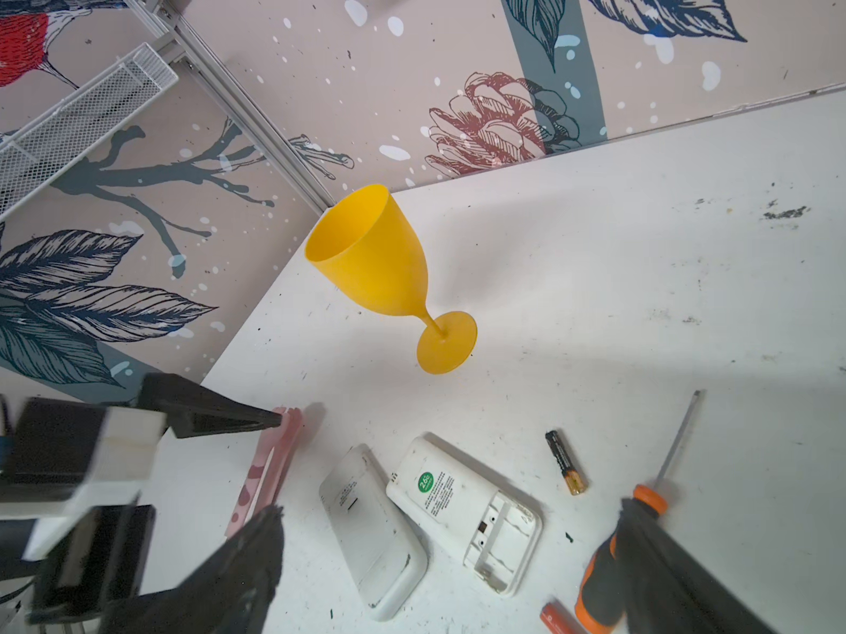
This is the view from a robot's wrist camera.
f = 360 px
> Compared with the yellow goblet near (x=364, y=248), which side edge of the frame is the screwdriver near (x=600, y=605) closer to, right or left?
right
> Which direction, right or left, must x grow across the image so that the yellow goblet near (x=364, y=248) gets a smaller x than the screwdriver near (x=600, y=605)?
right
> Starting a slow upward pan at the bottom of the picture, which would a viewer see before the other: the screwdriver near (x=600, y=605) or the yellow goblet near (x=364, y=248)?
the screwdriver
